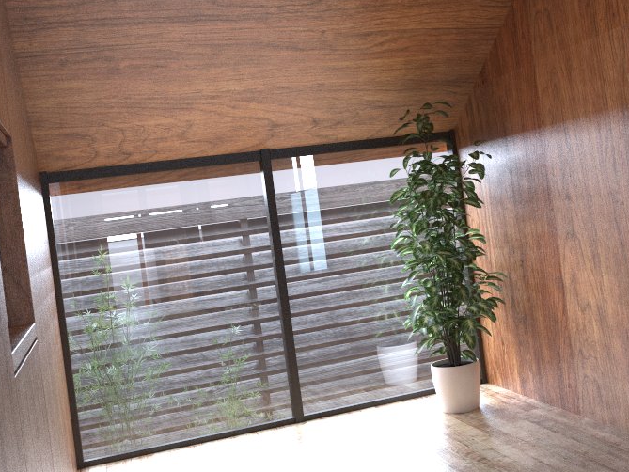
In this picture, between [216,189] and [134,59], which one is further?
[216,189]

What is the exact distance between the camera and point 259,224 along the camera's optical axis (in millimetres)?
4759

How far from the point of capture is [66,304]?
177 inches

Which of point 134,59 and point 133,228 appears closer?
point 134,59

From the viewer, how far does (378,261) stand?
4.94 metres

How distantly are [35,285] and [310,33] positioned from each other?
176 cm

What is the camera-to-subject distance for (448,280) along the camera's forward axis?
447cm

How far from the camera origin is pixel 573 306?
400 cm

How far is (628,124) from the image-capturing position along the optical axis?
3.38m

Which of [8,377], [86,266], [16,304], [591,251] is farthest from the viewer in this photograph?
[86,266]

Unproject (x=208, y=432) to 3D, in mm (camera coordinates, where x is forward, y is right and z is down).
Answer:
(4678, -579, 1079)

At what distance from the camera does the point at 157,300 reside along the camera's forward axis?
462 centimetres

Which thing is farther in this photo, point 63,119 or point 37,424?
point 63,119

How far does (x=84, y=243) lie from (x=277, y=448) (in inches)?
58.4

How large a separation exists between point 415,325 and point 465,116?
128 cm

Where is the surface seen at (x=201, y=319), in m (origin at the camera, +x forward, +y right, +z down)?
(4.68, -0.62, 0.46)

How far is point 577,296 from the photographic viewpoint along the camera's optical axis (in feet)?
13.0

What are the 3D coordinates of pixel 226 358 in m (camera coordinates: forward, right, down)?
(4.71, -0.49, 0.68)

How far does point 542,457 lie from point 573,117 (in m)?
1.52

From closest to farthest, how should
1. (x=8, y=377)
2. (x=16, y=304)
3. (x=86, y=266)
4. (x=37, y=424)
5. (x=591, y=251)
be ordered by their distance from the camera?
(x=8, y=377), (x=37, y=424), (x=16, y=304), (x=591, y=251), (x=86, y=266)

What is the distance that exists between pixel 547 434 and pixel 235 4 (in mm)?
2437

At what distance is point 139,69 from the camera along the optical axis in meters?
3.95

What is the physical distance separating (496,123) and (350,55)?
3.00 ft
